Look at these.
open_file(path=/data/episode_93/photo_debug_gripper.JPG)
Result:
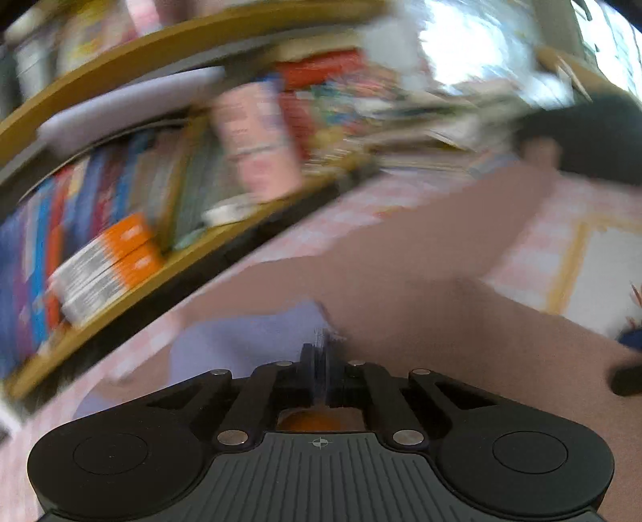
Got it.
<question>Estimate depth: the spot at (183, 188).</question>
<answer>39.2 cm</answer>
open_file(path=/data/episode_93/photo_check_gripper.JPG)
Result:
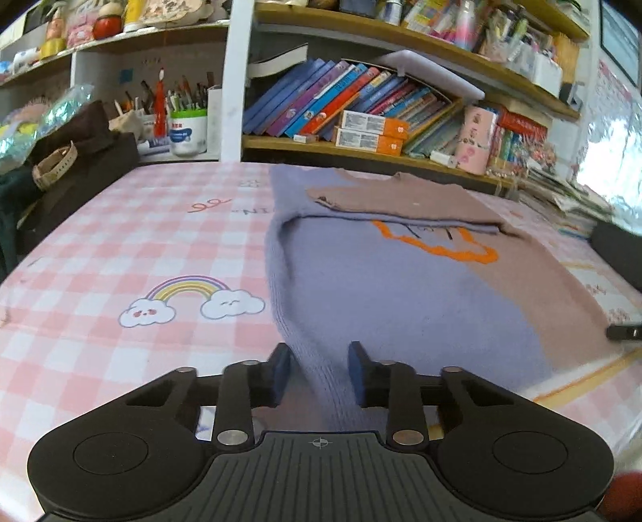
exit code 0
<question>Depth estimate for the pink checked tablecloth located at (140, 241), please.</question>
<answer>26.2 cm</answer>
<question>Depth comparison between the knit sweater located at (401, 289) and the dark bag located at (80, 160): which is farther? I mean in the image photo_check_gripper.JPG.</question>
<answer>the dark bag</answer>
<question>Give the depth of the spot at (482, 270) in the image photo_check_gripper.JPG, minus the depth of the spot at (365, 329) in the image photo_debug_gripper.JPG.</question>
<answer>6.3 cm</answer>
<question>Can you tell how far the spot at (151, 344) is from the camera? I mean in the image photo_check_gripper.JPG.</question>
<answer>16.3 cm</answer>
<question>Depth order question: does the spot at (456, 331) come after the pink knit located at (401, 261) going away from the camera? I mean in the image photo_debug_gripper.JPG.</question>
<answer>no</answer>
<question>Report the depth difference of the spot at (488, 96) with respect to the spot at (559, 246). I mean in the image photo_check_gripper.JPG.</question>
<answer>22.8 cm</answer>
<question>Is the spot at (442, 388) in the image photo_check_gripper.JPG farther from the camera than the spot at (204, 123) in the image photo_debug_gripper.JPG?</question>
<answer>no</answer>
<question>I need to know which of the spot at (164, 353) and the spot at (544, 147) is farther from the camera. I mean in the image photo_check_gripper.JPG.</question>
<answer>the spot at (544, 147)</answer>
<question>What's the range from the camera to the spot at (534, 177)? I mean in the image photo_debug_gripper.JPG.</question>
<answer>31.8 cm</answer>
